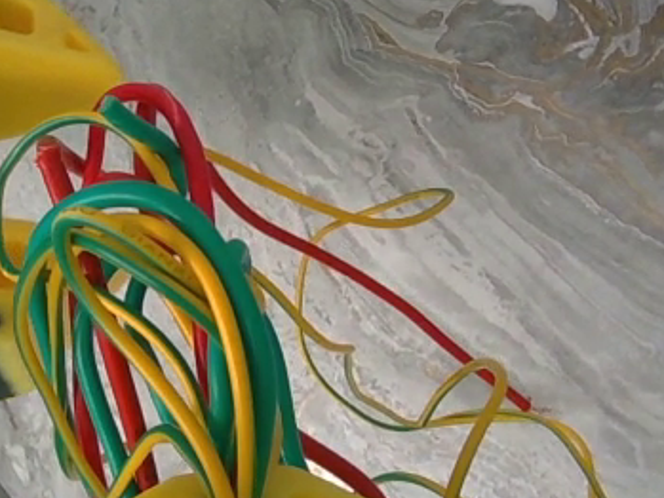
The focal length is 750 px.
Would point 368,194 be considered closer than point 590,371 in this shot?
No

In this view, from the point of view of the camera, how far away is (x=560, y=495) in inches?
8.95

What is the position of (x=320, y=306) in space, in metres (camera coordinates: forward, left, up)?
(0.270, 0.005, -0.021)

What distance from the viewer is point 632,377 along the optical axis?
222 millimetres

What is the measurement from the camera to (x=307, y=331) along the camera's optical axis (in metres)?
0.267

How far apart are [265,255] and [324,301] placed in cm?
3.1

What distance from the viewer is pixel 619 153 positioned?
0.230m

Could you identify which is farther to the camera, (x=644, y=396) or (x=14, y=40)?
(x=644, y=396)

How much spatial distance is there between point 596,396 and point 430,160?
8.9cm

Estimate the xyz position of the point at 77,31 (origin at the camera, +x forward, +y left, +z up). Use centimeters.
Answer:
(16.9, 6.0, 5.2)

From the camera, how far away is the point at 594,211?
231 mm

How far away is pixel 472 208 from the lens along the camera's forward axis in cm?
24.8

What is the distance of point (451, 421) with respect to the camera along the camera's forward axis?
0.243m

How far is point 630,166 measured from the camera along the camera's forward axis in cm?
22.8

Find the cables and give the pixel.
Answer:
(172, 325)

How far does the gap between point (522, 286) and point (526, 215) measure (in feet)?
0.072

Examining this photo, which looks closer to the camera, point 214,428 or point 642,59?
point 214,428

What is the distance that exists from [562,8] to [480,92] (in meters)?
0.035
